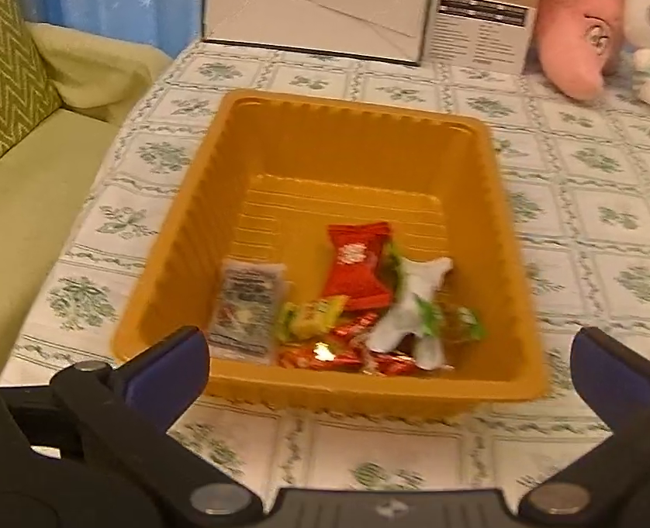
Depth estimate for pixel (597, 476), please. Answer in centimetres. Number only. 6.4
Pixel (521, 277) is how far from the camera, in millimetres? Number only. 319
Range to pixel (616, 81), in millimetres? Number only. 696
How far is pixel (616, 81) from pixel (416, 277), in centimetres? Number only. 53.3
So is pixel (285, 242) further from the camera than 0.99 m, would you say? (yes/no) no
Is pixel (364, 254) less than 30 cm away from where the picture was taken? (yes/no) no
